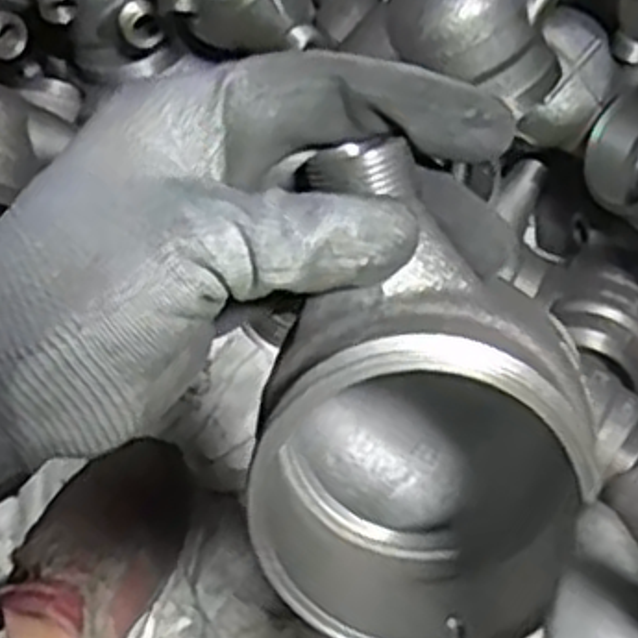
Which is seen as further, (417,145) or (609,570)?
(417,145)

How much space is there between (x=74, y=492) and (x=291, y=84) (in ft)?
1.716

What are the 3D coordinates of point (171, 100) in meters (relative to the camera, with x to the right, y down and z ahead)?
(-0.034, -0.050, 0.265)

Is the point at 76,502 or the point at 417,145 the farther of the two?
the point at 76,502

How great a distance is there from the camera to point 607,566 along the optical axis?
23.2cm

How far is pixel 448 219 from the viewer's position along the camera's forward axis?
28.1 cm

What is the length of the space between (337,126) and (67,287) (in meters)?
0.077

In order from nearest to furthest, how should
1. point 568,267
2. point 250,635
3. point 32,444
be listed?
point 32,444 → point 250,635 → point 568,267

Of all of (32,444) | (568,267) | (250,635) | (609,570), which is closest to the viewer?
(609,570)

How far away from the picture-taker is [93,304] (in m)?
0.240

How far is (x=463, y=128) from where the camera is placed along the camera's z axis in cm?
26.8

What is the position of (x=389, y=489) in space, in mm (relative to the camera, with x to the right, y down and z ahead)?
(20, 49, 335)

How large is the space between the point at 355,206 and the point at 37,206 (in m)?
0.071

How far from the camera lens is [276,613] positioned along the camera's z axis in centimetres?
68.8

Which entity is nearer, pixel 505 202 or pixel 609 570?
pixel 609 570

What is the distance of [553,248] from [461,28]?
23.1cm

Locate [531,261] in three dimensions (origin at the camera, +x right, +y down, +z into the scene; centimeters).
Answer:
(13.6, -3.7, 74.8)

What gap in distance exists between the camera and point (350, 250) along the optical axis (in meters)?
0.256

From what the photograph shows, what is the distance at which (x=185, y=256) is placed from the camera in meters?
0.242

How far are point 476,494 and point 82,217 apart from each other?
0.503ft

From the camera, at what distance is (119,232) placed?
0.246m

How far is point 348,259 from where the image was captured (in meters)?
0.257

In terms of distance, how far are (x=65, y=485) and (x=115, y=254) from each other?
1.743ft
